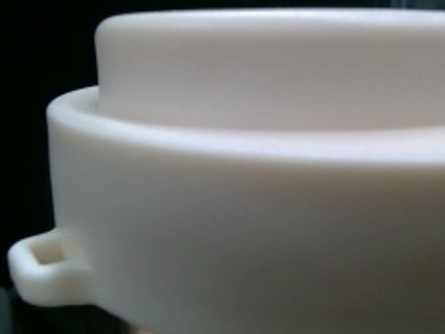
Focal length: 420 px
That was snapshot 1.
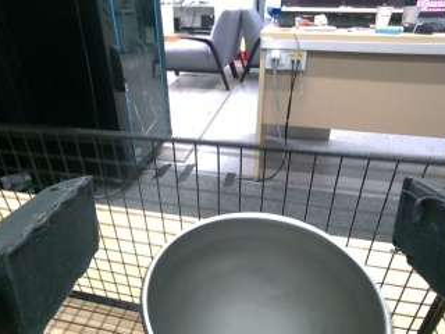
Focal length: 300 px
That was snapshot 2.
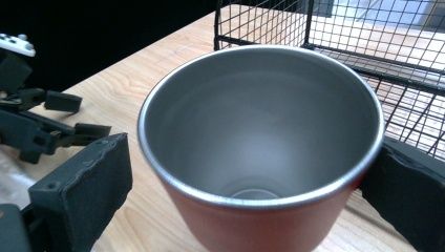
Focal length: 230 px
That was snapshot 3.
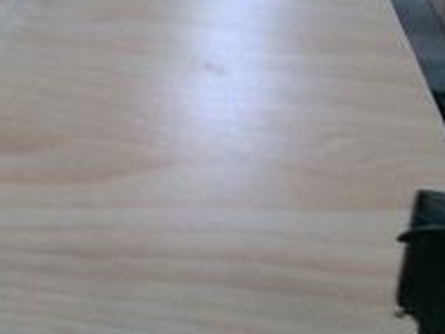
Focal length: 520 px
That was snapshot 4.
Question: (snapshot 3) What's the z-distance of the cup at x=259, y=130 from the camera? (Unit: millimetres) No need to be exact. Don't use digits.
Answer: One hundred thirty-four millimetres

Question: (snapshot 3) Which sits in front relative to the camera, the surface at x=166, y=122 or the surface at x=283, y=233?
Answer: The surface at x=283, y=233

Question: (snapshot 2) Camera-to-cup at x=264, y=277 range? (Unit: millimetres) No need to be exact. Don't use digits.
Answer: One hundred fifty-one millimetres

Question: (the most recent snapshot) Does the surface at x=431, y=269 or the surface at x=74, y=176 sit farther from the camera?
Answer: The surface at x=74, y=176

